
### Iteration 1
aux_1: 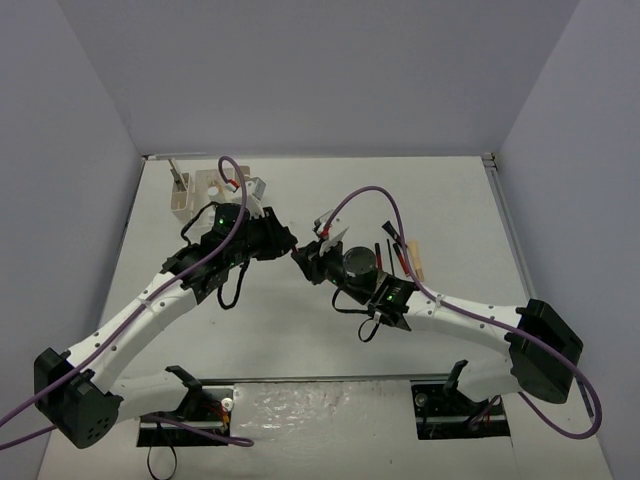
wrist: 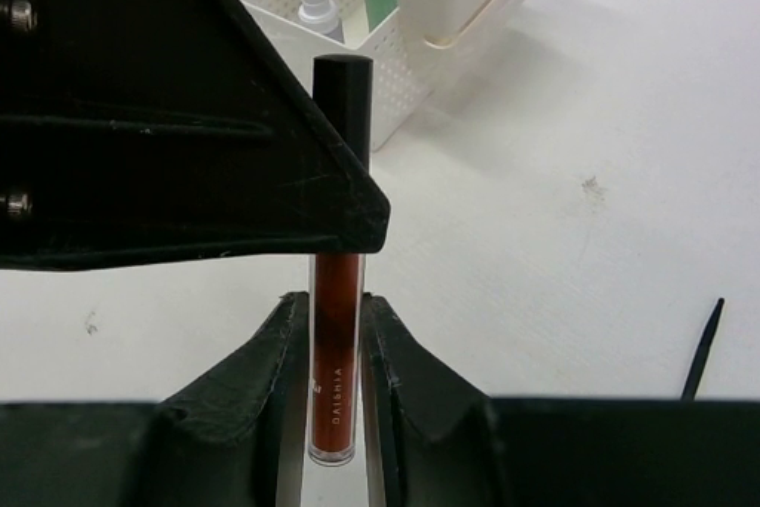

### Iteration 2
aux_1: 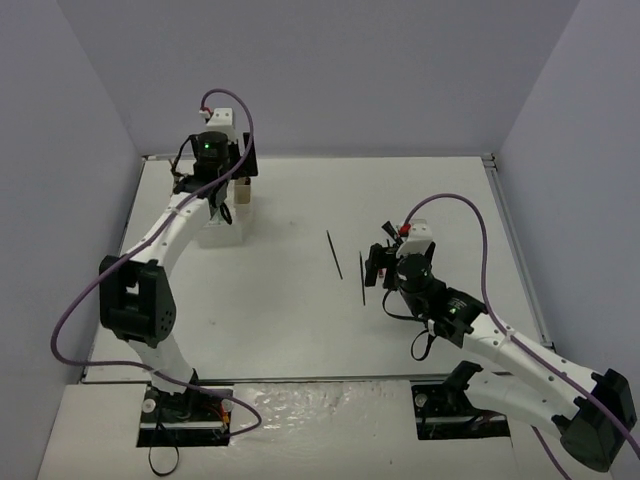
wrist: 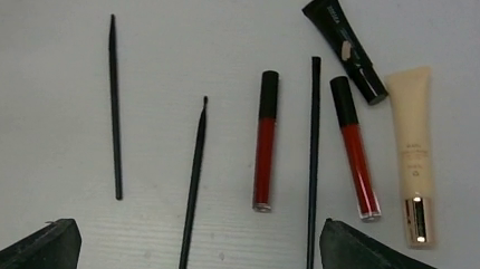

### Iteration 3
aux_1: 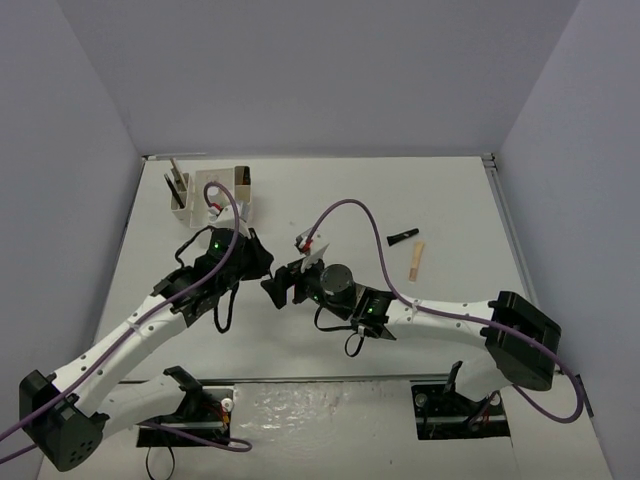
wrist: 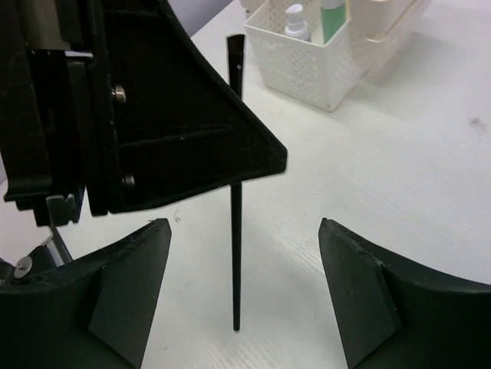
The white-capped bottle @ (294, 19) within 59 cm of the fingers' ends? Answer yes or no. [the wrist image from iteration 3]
Yes.
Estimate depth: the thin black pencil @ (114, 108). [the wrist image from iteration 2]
The z-distance from the camera to the thin black pencil @ (114, 108) is 34.5 cm.
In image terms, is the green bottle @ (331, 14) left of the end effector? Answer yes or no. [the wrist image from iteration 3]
No.
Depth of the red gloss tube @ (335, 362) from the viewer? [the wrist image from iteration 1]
The z-distance from the camera to the red gloss tube @ (335, 362) is 14.2 cm.
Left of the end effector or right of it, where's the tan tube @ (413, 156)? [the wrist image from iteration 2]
Compared with the jaws, the tan tube @ (413, 156) is off to the right.
